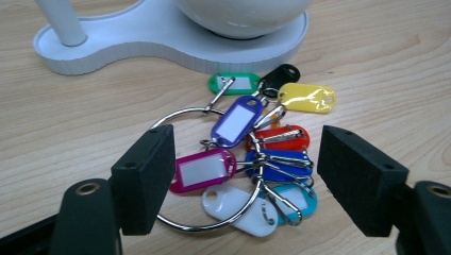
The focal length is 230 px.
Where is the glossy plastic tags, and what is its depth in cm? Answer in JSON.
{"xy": [234, 117], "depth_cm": 16.1}
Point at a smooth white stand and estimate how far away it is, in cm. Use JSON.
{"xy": [159, 36], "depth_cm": 20.3}
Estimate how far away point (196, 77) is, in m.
0.20
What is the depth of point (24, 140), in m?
0.16
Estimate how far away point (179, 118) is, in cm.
17.8
